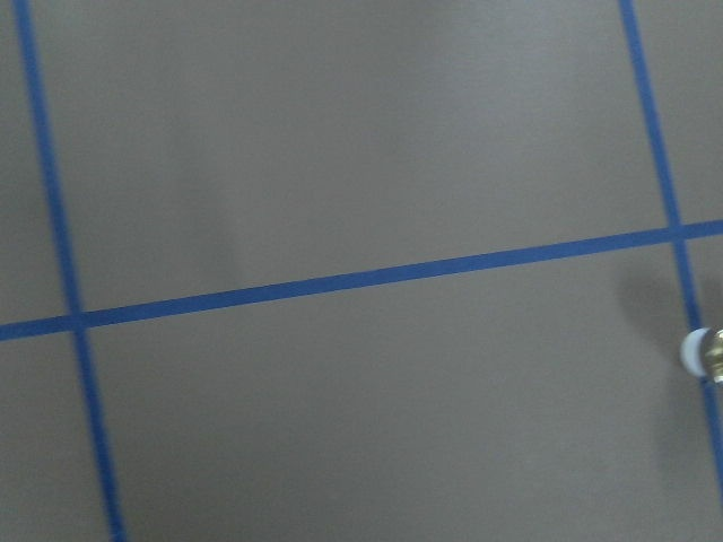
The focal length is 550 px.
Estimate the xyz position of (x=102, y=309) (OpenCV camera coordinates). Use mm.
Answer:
(-205, 26, 368)

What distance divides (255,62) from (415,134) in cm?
12.3

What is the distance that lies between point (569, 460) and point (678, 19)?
0.337 metres

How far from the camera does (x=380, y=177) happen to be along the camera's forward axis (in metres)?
0.387

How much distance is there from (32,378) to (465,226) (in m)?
0.308

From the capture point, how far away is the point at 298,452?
0.370 meters

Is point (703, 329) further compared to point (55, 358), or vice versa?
point (703, 329)

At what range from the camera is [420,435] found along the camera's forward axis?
0.376 metres

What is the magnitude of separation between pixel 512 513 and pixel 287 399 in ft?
0.567

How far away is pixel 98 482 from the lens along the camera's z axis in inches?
14.29

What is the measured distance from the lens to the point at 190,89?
15.10 inches

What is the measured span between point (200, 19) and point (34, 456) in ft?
1.044

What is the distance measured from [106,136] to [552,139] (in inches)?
12.31

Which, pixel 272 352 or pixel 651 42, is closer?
pixel 272 352

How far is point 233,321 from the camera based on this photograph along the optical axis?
372 mm

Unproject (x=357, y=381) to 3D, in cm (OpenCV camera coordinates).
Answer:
(-3.5, 7.4, 37.5)

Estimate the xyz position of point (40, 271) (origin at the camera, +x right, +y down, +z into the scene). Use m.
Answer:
(-0.248, 0.000, 0.368)

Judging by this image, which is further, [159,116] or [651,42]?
[651,42]

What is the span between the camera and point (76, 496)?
362 millimetres

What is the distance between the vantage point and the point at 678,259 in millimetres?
398

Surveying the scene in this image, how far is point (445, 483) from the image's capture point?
1.234 ft
